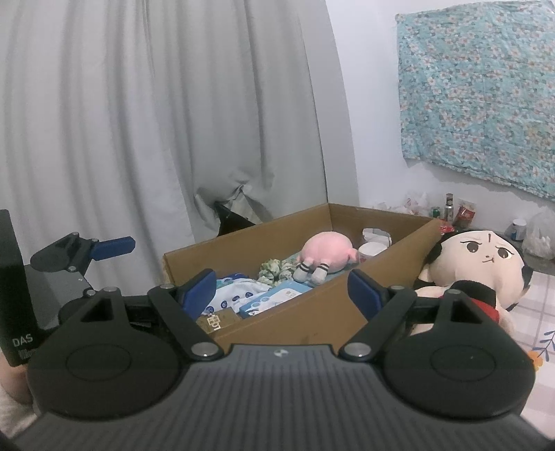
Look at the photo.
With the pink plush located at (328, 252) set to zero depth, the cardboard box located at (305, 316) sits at -21.1 cm.
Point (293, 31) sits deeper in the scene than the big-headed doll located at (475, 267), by 118.1 cm.
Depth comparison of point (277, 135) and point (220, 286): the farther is point (277, 135).
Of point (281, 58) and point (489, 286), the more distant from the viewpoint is point (281, 58).
